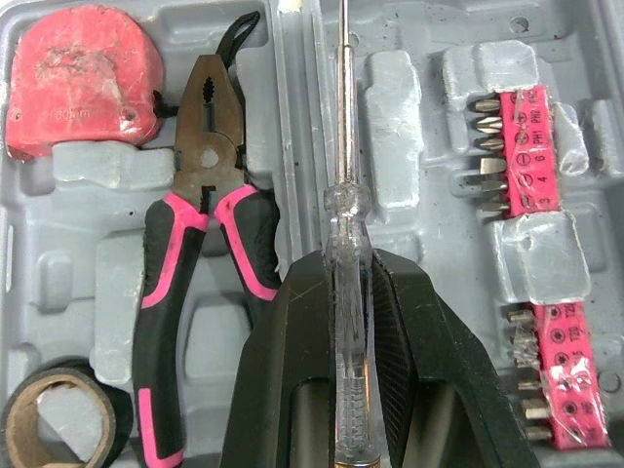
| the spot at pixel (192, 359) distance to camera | 13.7cm. |
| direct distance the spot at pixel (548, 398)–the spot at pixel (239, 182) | 12.4cm. |
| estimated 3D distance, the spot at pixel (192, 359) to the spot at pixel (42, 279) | 6.7cm. |
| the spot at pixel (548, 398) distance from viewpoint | 12.1cm. |
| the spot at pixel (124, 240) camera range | 13.7cm. |
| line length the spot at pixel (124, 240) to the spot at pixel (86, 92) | 5.8cm. |
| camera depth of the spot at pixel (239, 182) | 13.8cm. |
